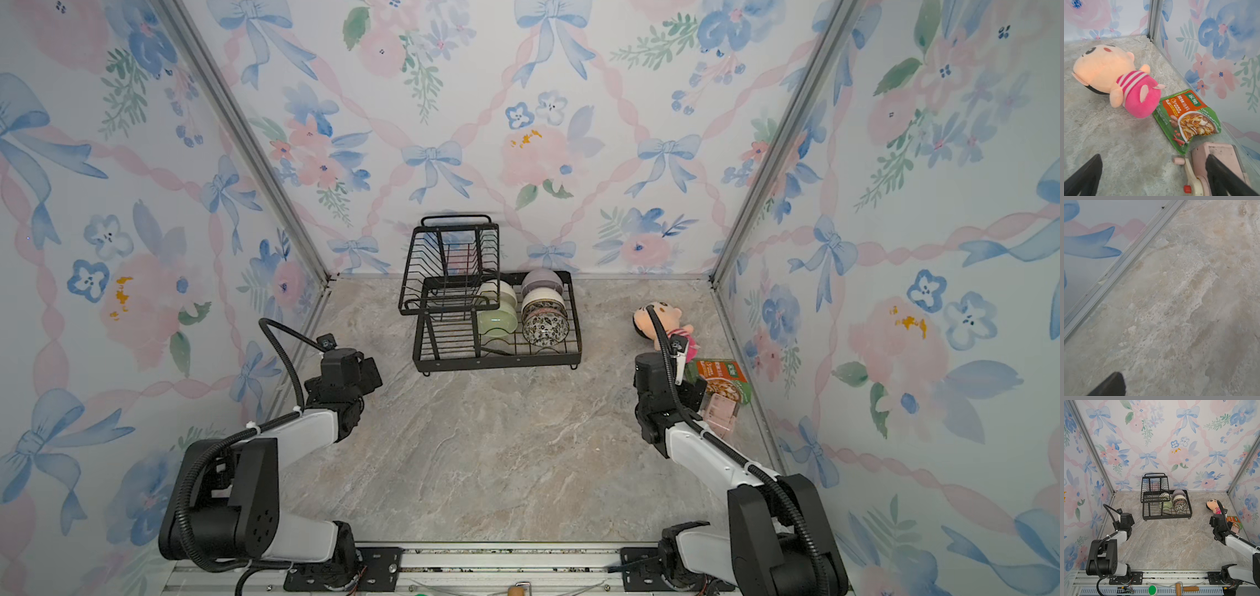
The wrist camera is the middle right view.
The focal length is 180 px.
[INFO] depth order the surface at <1142, 289> vs the marble-look table at <1238, 279> - farther: the surface at <1142, 289>
[INFO] depth order the surface at <1226, 207> vs the surface at <1177, 357> - farther: the surface at <1226, 207>
[INFO] depth order the surface at <1142, 382> vs the surface at <1104, 306> - farther: the surface at <1104, 306>
[INFO] estimated depth of the surface at <1228, 224>: 0.230 meters
[INFO] the surface at <1224, 265> depth (from camera): 0.206 meters
